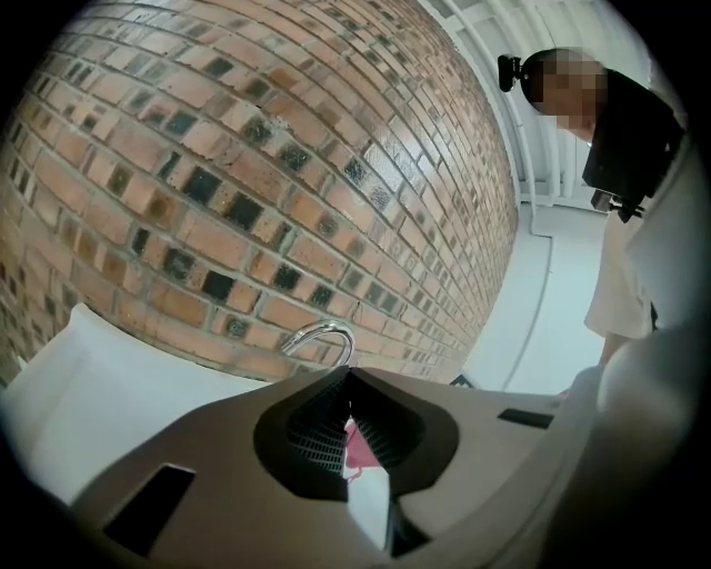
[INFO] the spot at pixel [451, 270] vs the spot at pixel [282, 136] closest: the spot at pixel [282, 136]
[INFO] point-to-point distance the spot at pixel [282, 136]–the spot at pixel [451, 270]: 65.1 cm
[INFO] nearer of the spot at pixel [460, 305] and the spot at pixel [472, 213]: the spot at pixel [472, 213]
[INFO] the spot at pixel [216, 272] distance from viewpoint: 22.1 cm
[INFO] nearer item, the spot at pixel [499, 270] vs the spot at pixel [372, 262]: the spot at pixel [372, 262]
